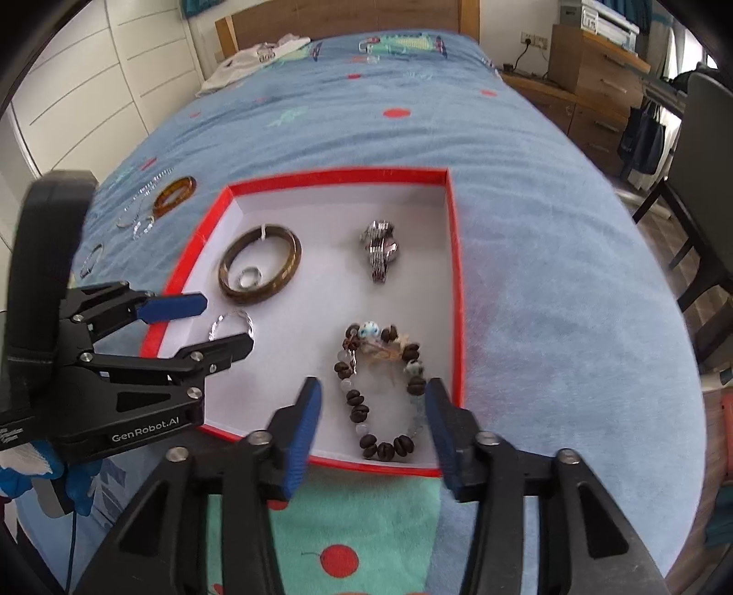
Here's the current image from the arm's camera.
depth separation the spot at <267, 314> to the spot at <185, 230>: 0.056 meters.
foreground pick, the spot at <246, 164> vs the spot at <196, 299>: The spot at <196, 299>.
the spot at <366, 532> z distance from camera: 0.110 meters.
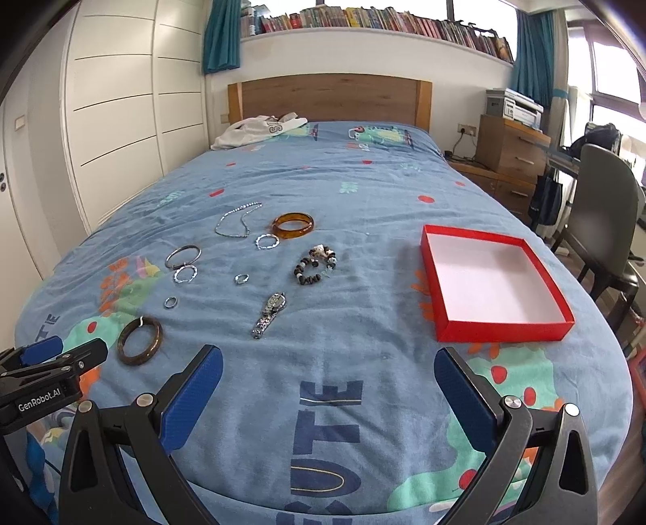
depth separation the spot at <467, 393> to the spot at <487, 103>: 1.250 meters.
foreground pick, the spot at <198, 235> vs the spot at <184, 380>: The spot at <184, 380>.
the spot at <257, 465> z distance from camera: 0.160 meters.
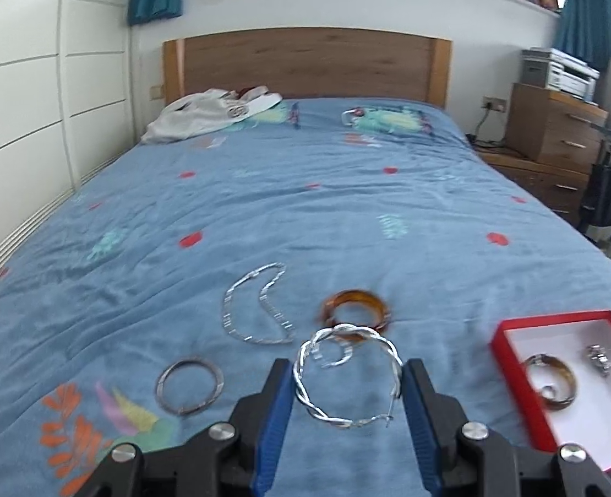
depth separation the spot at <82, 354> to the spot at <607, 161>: 0.967 meters.
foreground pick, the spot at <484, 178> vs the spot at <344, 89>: The spot at <484, 178>.
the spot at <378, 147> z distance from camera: 1.098 meters.
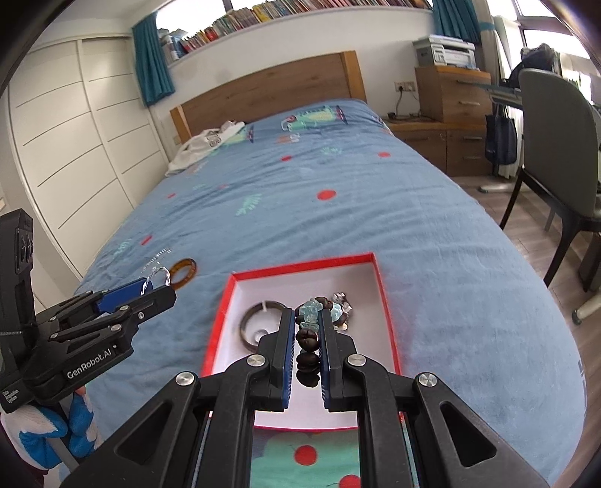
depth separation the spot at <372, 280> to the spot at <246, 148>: 0.867 meters.
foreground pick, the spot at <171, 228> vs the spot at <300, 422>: The spot at <300, 422>.
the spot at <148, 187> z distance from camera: 1.551 meters.
